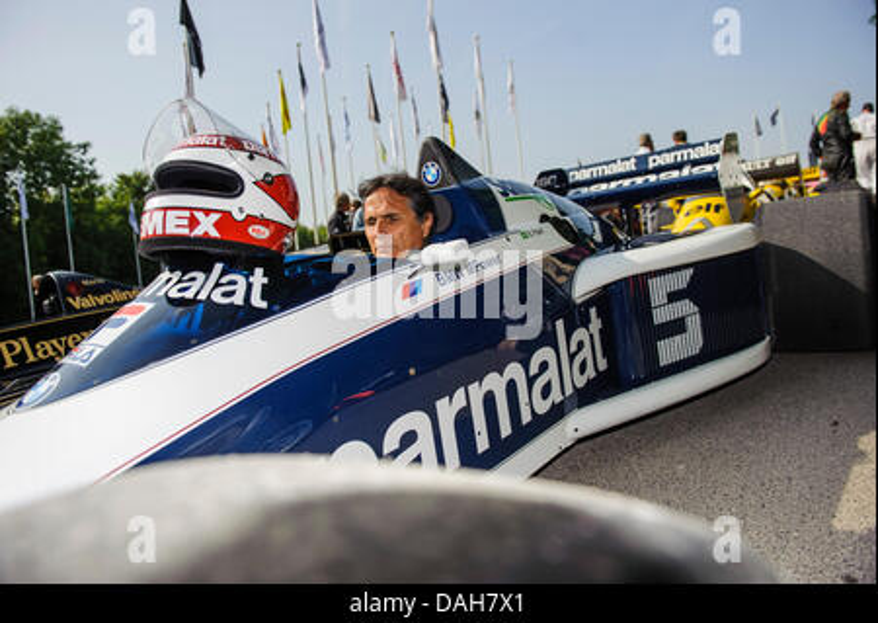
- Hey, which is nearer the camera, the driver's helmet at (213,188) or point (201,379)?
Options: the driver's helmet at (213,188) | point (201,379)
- point (201,379)
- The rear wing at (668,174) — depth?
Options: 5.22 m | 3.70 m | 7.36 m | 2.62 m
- 2.62 m
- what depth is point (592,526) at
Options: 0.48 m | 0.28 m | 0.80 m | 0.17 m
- 0.48 m
